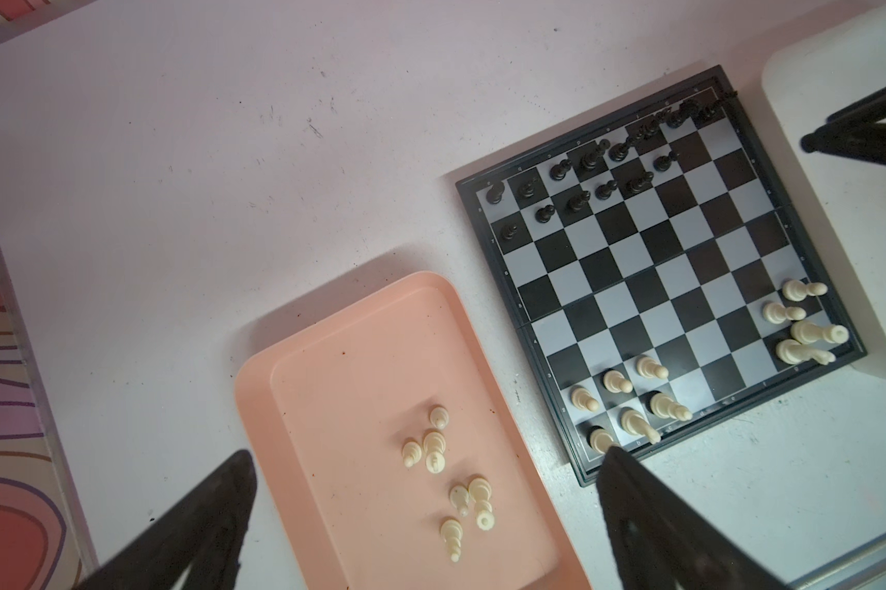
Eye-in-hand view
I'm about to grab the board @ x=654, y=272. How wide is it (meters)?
About 0.247 meters

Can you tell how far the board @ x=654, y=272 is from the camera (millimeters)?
About 283 millimeters

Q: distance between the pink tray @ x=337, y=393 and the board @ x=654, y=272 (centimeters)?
About 28.1 centimeters

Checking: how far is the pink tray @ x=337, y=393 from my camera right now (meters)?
About 0.299 meters

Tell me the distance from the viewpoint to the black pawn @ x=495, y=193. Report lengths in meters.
About 0.283 meters

